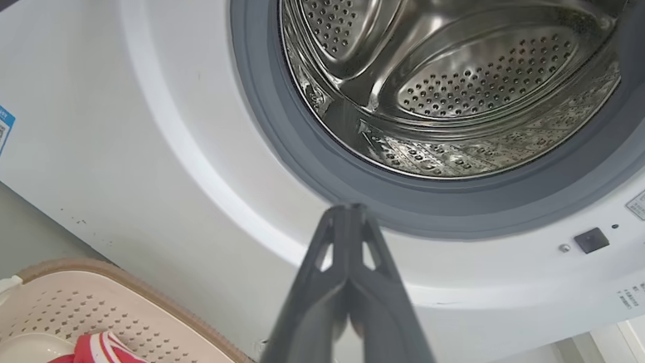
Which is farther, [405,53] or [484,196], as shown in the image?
[405,53]

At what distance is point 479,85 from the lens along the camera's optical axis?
0.682 meters

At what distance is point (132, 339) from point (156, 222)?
126mm

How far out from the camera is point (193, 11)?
322 millimetres

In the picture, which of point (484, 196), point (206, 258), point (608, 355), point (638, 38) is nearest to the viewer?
point (638, 38)

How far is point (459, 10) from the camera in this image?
619 mm

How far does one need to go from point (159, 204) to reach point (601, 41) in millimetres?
660

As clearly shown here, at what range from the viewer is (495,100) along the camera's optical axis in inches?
27.21

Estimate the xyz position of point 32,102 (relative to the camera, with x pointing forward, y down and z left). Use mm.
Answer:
(392, -72, 264)

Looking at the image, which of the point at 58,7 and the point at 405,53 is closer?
the point at 58,7

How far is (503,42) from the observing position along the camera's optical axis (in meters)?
0.634

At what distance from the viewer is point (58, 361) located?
0.421m

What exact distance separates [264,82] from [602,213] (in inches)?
11.94

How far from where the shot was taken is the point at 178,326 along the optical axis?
0.418m

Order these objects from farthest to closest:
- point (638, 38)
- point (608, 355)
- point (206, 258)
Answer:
point (608, 355) > point (206, 258) > point (638, 38)

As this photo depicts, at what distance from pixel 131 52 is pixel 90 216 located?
223 millimetres

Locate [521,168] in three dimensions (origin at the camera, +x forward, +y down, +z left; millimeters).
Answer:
(380, -13, -191)

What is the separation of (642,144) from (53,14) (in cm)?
45.9

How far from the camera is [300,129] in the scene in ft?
1.231

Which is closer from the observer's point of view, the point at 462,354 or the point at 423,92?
the point at 462,354

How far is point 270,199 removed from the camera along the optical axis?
0.411 metres

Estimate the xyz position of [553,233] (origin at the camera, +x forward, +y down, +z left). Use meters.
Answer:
(0.351, 0.047, -0.207)

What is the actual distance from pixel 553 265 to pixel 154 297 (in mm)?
382
